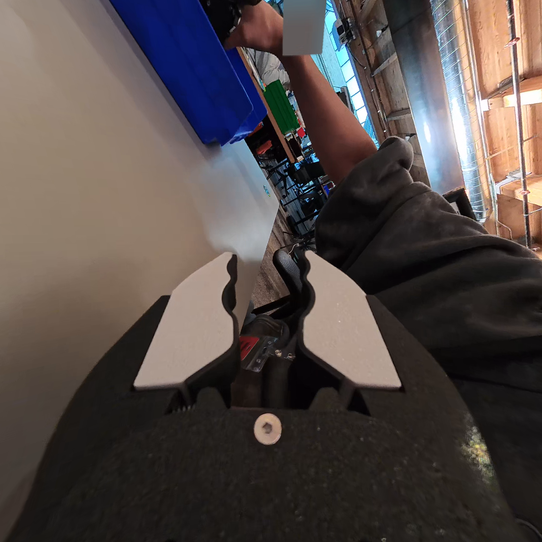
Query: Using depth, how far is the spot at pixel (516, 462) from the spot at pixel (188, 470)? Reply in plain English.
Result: Looks like 297 mm.
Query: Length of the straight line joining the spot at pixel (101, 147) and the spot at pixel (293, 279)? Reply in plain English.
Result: Just about 386 mm.
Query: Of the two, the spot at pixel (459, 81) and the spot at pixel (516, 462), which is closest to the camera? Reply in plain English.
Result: The nearer one is the spot at pixel (516, 462).
